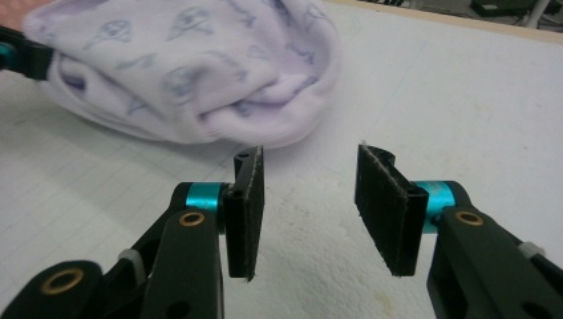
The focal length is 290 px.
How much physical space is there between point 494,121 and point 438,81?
0.187 ft

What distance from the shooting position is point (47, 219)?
0.179 m

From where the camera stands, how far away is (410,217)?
7.2 centimetres

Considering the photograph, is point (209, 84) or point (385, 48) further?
point (385, 48)

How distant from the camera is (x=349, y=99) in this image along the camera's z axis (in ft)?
0.782

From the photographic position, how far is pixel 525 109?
21.6 cm

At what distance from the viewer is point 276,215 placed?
169 mm

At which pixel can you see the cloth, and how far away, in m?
(179,65), 0.164 m

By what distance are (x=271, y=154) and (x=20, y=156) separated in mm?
193

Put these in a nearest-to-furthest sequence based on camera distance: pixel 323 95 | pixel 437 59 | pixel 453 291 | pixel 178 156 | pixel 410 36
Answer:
pixel 453 291, pixel 323 95, pixel 178 156, pixel 437 59, pixel 410 36

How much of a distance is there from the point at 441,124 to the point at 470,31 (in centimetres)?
16.4

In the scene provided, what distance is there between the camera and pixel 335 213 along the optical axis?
16.8 cm

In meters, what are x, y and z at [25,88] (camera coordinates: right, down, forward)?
(-0.255, -0.070, 0.286)

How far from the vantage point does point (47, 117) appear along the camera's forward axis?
0.251 metres

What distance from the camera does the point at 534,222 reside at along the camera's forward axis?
0.156 metres

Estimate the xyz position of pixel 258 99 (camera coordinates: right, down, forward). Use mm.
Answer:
(-14, -38, 182)

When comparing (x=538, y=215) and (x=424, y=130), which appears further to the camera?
(x=424, y=130)

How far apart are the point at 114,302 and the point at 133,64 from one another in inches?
6.06
